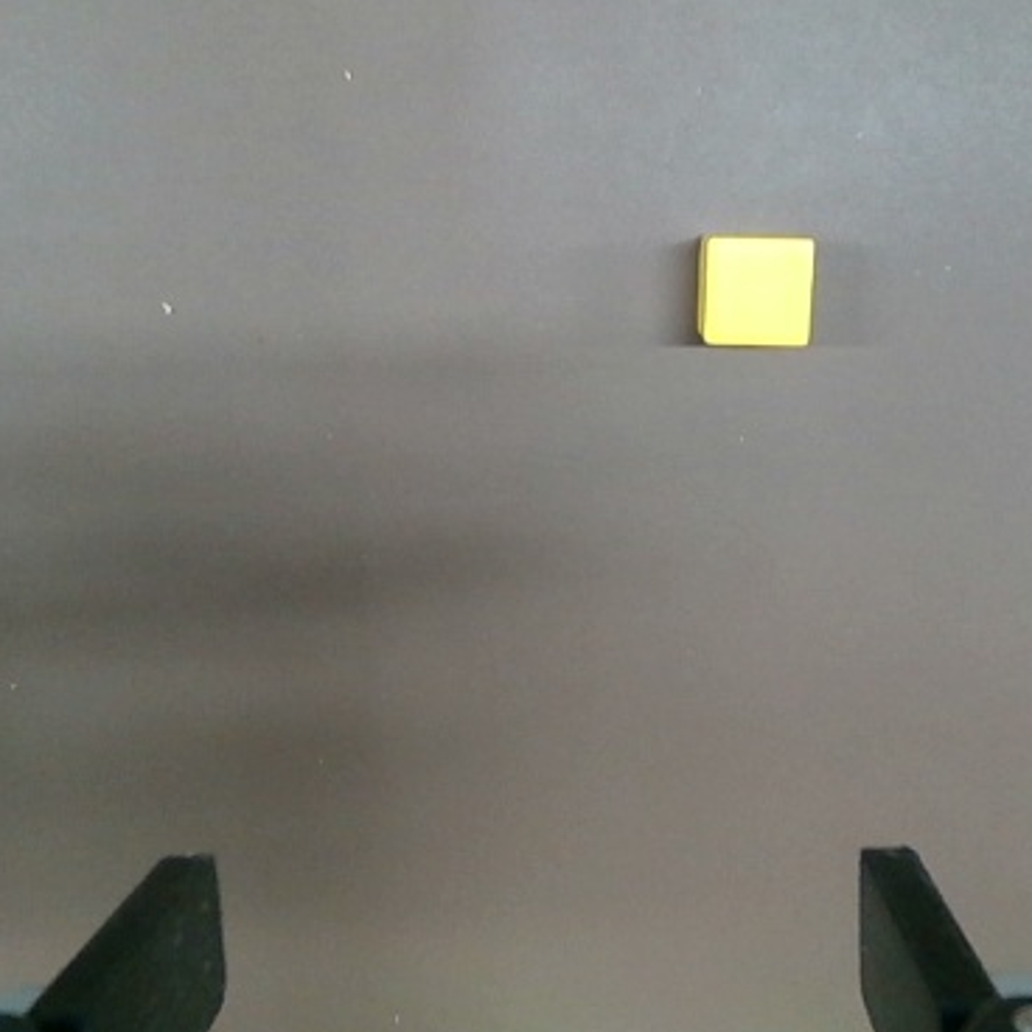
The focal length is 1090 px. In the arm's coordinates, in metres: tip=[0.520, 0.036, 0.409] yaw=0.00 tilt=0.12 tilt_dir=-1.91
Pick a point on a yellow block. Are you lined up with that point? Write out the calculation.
Yellow block: pixel (752, 279)
Going straight down, the gripper lands at: (614, 408)
Gap right in the picture ≈ 0.066 m
Gap up in the picture ≈ 0.068 m
Picture right, in the arm's axes = (cos(yaw), sin(yaw)) = (cos(0.00), sin(0.00)) = (1.000, 0.000)
Picture up, in the arm's axes = (-sin(yaw), cos(yaw)) = (0.000, 1.000)
Move = gap right * picture right + gap up * picture up = 0.066 * (1.000, 0.000) + 0.068 * (0.000, 1.000) = (0.066, 0.068) m
Target = tip + move = (0.520, 0.036) + (0.066, 0.068) = (0.586, 0.104) m
Distance to move = sqrt(0.066^2 + 0.068^2) = 0.095 m
Lined up (within 0.02 m)? 0.095 >= 0.02, so no
